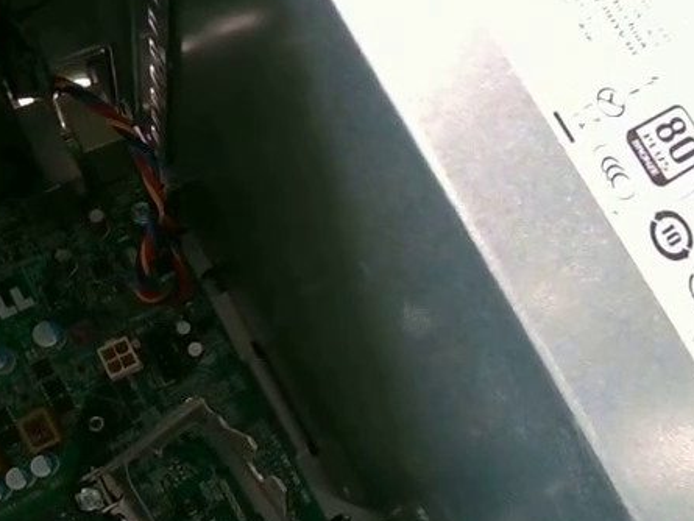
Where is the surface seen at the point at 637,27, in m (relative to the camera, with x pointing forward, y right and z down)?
(0.092, 0.041, -0.033)

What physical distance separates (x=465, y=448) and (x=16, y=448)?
0.141m

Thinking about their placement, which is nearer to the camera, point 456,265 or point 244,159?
point 456,265

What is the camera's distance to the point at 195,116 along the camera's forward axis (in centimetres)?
15.6

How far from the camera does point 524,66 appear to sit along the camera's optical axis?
8.4cm

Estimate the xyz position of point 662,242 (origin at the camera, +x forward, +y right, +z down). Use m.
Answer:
(0.083, 0.041, -0.002)

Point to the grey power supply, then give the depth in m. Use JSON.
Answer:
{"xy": [507, 228], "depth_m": 0.077}

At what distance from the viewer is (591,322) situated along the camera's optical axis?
77 mm

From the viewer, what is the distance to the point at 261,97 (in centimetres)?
11.4

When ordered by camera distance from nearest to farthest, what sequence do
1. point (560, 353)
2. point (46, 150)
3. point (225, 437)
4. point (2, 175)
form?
1. point (560, 353)
2. point (2, 175)
3. point (46, 150)
4. point (225, 437)

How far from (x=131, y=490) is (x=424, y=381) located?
121 mm

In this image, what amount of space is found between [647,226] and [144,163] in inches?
3.94

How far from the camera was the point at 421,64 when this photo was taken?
0.263 ft

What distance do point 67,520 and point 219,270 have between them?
9.4 cm

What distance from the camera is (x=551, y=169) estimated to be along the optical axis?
81mm

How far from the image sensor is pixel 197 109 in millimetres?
152

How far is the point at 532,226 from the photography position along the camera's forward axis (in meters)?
0.078

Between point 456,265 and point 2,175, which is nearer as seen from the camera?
point 456,265
